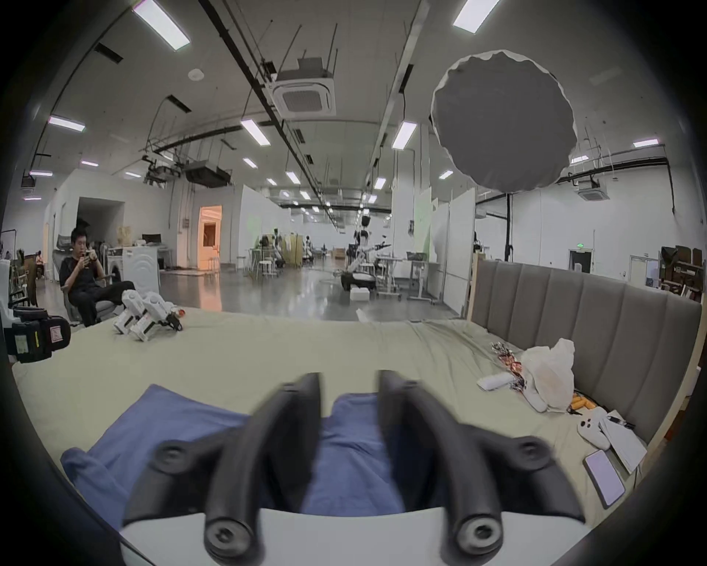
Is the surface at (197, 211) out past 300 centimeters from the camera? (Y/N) Y
